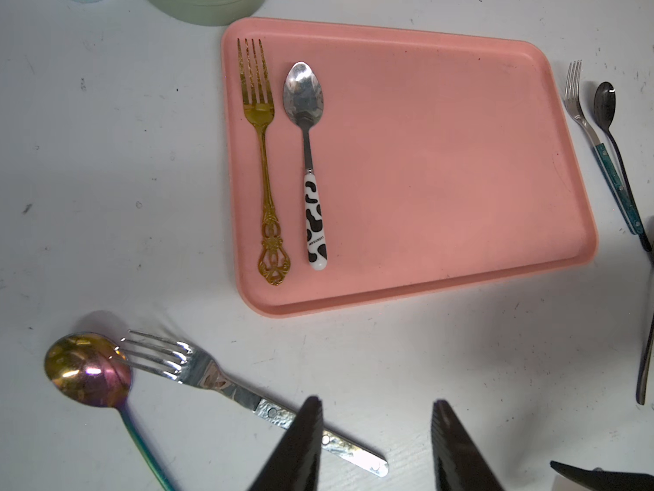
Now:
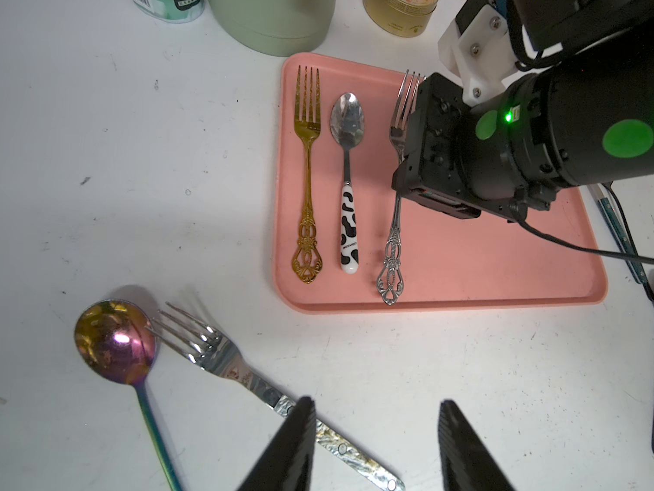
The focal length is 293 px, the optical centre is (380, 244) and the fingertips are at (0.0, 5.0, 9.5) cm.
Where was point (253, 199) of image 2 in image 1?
[209, 202]
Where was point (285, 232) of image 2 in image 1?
[247, 233]
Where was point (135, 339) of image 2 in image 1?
[107, 369]
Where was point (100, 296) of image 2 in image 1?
[68, 327]
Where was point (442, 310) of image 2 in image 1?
[418, 295]
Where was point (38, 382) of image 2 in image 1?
[24, 416]
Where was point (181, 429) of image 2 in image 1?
[169, 440]
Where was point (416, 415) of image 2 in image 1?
[397, 398]
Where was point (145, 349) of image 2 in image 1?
[119, 376]
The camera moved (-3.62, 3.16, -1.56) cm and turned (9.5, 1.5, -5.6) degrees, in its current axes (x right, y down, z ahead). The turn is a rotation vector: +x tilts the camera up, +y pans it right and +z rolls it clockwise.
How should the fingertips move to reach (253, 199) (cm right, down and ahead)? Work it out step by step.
Same point in image 1: (209, 202)
Lens distortion: small
Corrected for the turn = (209, 202) rotated by (-9.5, -1.5, 5.6) degrees = (204, 234)
Parallax in x = 204 - 253 = -49 px
Pixels from centre = 204 - 380 = -176 px
Depth = (focal length · move right - pixels from centre · move ahead) / parallax = (293 · (-3.62) - (-176) · (-1.56)) / (-49) = (-1060.66 - 274.56) / (-49) = -1335.22 / (-49) = 27.2 cm
Right of the camera ≈ -11.8 cm
Down from the camera ≈ -4.0 cm
From the fingertips = (right, down, depth) - fingertips = (-11.8, -4.0, 27.2) - (0.0, 5.0, 9.5) = (-11.8, -9.0, 17.7) cm
Between the fingers? no
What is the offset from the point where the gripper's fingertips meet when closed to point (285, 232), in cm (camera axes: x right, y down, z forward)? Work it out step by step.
Same point in image 1: (247, 233)
Lens distortion: small
Corrected for the turn = (247, 233) rotated by (-9.5, -1.5, 5.6) degrees = (236, 268)
Parallax in x = 236 - 285 = -49 px
Pixels from centre = 236 - 380 = -144 px
Depth = (focal length · move right - pixels from centre · move ahead) / parallax = (293 · (-3.62) - (-144) · (-1.56)) / (-49) = (-1060.66 - 224.64) / (-49) = -1285.3 / (-49) = 26.2 cm
Right of the camera = (x - centre x) · depth / focal length = (285 - 380) · 26.2 / 293 = -8.5 cm
Down from the camera = (y - centre y) · depth / focal length = (232 - 244) · 26.2 / 293 = -1.1 cm
From the fingertips = (right, down, depth) - fingertips = (-8.5, -1.1, 26.2) - (0.0, 5.0, 9.5) = (-8.5, -6.1, 16.7) cm
Between the fingers? no
